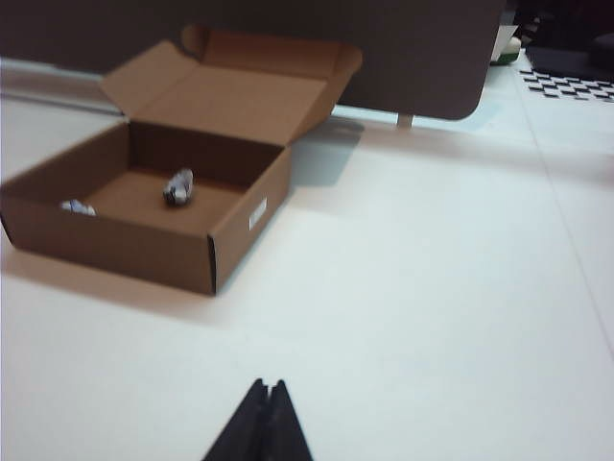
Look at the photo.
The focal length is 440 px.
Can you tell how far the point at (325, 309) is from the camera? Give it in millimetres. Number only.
357
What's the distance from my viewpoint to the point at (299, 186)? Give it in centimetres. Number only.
52.3
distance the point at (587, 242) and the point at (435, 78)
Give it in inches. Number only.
12.8
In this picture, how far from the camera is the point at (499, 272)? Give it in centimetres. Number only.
41.0
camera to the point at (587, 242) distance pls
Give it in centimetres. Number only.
45.9
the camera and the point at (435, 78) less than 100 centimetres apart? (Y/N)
Y
